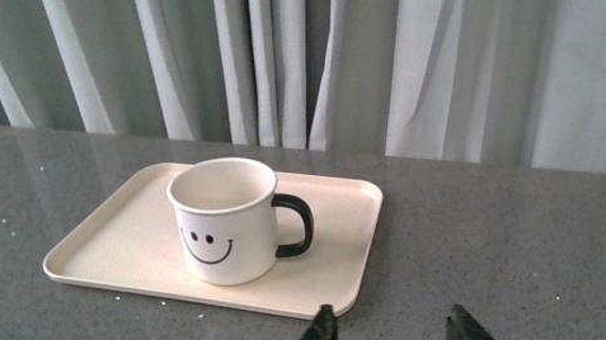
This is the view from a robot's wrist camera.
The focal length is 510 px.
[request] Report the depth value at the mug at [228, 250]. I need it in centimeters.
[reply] 43.9
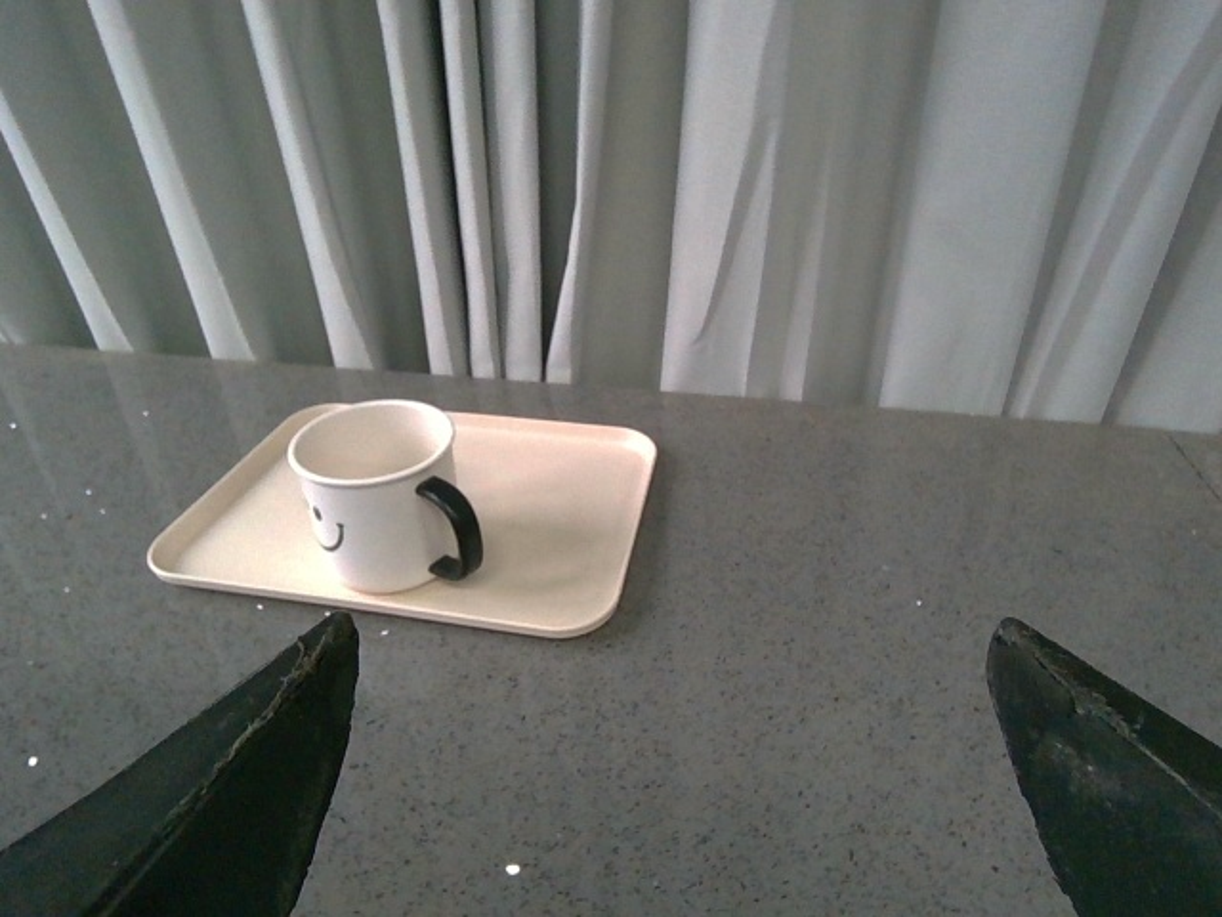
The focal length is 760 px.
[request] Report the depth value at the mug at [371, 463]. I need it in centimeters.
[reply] 49.4
